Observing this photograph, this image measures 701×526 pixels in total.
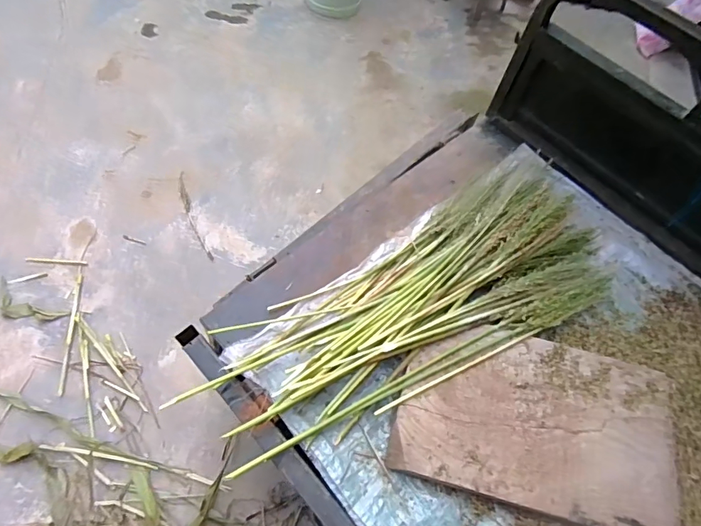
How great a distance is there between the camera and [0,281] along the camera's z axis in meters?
1.424

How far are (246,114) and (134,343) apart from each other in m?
1.113

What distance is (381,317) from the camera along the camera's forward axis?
853mm

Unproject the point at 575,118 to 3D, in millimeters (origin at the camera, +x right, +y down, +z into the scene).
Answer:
(529, -339, 1079)

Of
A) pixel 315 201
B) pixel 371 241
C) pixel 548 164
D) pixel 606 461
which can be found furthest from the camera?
pixel 315 201

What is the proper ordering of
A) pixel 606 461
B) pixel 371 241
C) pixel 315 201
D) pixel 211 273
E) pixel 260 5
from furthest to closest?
pixel 260 5
pixel 315 201
pixel 211 273
pixel 371 241
pixel 606 461

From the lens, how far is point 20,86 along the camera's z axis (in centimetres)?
200.7

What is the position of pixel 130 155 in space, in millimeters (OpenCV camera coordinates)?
(-869, -423, 1817)

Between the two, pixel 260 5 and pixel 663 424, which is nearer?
pixel 663 424

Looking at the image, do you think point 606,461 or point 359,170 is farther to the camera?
point 359,170

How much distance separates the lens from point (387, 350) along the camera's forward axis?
0.821 meters

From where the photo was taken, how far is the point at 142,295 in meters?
1.497

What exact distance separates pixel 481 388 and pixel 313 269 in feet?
1.313

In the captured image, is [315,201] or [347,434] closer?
[347,434]

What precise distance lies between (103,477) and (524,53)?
4.889ft

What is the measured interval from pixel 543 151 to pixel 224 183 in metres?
1.143

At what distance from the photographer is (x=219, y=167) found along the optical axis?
1.804 meters

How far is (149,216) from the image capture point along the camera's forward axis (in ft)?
5.411

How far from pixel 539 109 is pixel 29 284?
1.578 meters

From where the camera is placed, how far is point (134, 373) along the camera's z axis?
4.409ft

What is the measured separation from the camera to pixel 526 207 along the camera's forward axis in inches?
39.57

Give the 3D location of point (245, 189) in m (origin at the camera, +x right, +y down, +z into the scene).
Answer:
(-0.402, -0.280, 1.760)

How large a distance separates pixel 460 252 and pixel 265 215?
944 millimetres
